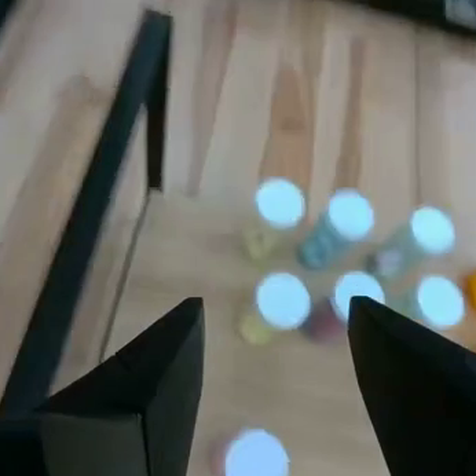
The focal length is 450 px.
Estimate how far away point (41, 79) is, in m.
0.356
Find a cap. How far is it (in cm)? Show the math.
Position in the image: (282, 295)
Opposite edges: (282, 273), (282, 329)
Size in the image = 329 − 273 = 56 px
True size ≈ 2.7 cm
Distance = focal length × true size ÷ size in the image = 450 × 2.7 ÷ 56 = 21.7 cm
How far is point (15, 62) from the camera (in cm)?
35.7
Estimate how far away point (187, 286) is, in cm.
26.7
